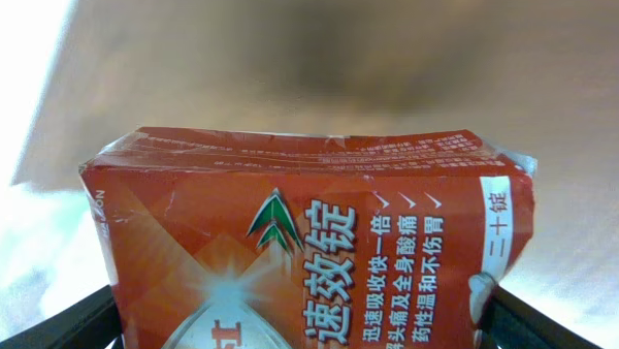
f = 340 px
Figure out whether point x=353, y=115 or point x=295, y=306 is nearer the camera.
A. point x=353, y=115
B. point x=295, y=306
-> B
How far apart are point x=369, y=268 and point x=543, y=84 in real space, point to point?
A. 15 inches
B. 4 inches
C. 2 inches
D. 7 inches
-> D
Please compute the straight-line distance between point x=217, y=211 and point x=353, y=115.
A. 25 inches
B. 14 inches
C. 4 inches
D. 8 inches
-> D
Along the viewing direction, how far away is point x=543, y=84?
A. 27 inches
B. 8 inches
C. 18 inches
D. 12 inches
-> B
